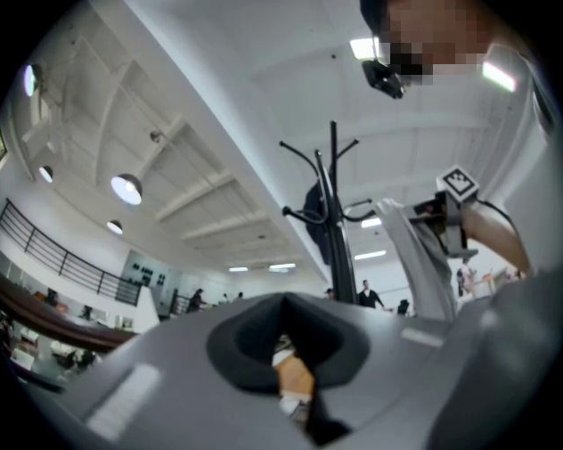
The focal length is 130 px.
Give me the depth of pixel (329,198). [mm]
349 mm

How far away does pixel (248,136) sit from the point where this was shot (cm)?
112.9 cm

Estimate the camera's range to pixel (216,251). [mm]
5703 mm

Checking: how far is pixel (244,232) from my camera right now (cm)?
434.4 cm

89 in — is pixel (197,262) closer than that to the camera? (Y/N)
N

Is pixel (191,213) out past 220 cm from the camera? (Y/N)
Y

